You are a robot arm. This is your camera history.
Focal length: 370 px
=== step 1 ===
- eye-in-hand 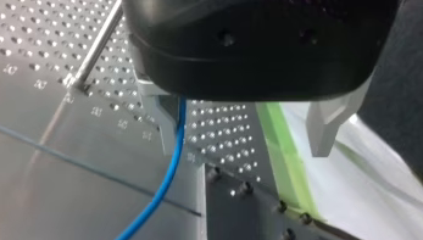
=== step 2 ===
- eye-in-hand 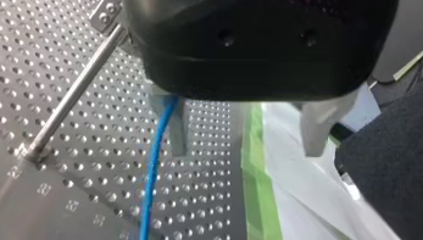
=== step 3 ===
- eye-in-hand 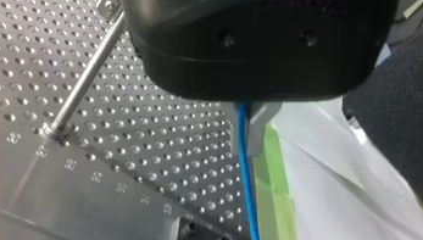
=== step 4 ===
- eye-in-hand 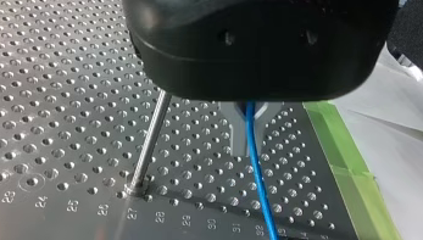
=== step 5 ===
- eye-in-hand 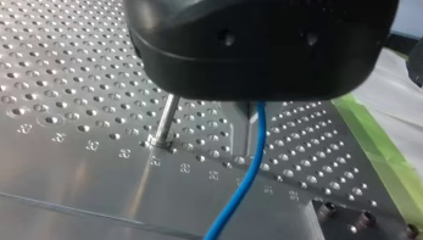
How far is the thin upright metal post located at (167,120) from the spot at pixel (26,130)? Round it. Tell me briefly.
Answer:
approx 3 in
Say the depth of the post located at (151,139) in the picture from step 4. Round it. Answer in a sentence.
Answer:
I'd estimate 10 in.
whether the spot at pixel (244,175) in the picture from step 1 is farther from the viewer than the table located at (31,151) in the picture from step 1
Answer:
yes
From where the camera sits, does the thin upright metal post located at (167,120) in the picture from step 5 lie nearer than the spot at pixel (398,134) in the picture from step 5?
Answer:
yes
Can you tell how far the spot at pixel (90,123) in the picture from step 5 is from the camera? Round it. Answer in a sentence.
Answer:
The camera is 10 in from the spot at pixel (90,123) in the picture from step 5.
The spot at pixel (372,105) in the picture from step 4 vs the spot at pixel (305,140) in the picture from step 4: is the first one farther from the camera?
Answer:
yes
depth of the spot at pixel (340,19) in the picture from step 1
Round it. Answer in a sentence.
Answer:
It's roughly 3 in from the lens.
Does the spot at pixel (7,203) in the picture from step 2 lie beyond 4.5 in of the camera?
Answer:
yes
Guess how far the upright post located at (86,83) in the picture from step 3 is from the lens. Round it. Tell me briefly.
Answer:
About 10 in from the camera.
